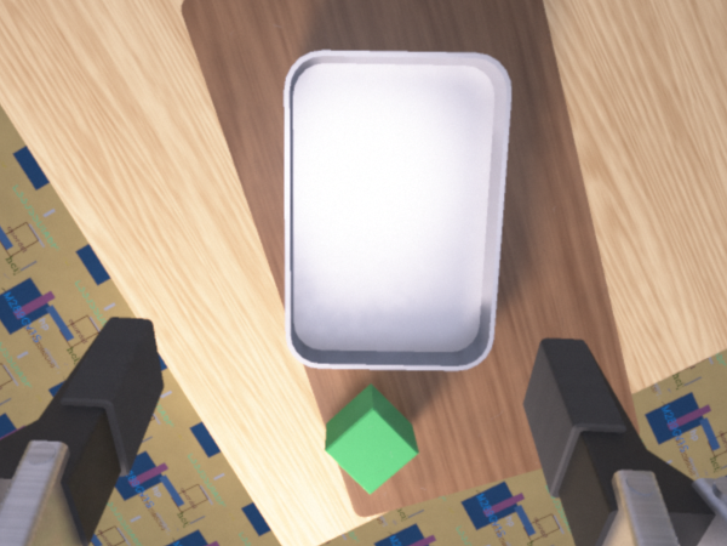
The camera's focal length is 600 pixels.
**From this vantage point, how far off is the tray at column 394, row 208? Roughly is fine. Reply in plain English.**
The image puts the tray at column 394, row 208 at a depth of 43cm.

**Give me the range from the camera to the spot at pixel column 605, row 340. Roughly is fine. Reply in plain English.**
The spot at pixel column 605, row 340 is at a depth of 46cm.

**Could you work out the distance between the cube at column 370, row 439 and the tray at column 394, row 208? Roughly is fine. Reply in plain English.**
A string stretched from the cube at column 370, row 439 to the tray at column 394, row 208 would measure 16cm.

**How far is the cube at column 370, row 439 from where the picture was taken? Roughly is fine. Reply in plain English.**
From where the picture was taken, the cube at column 370, row 439 is about 42cm away.

**Kindly provide the distance between the spot at pixel column 241, row 211 and the spot at pixel column 474, row 443. Roughly is fine. Reply in plain English.**
Measured point to point, the spot at pixel column 241, row 211 and the spot at pixel column 474, row 443 are 25cm apart.

**Please report the distance between the lens and the spot at pixel column 241, row 211. Roughly is fine. Reply in plain English.**
The spot at pixel column 241, row 211 has a depth from the camera of 43cm.

**Tell me the distance from the camera to the spot at pixel column 279, row 521. Roughly is fine. Reply in plain English.**
In camera coordinates, the spot at pixel column 279, row 521 has a depth of 48cm.

**Distance from the spot at pixel column 446, row 417 to the spot at pixel column 605, row 340? Roughly is fine. Reply in plain English.**
distance from the spot at pixel column 605, row 340 to the spot at pixel column 446, row 417 is roughly 13cm

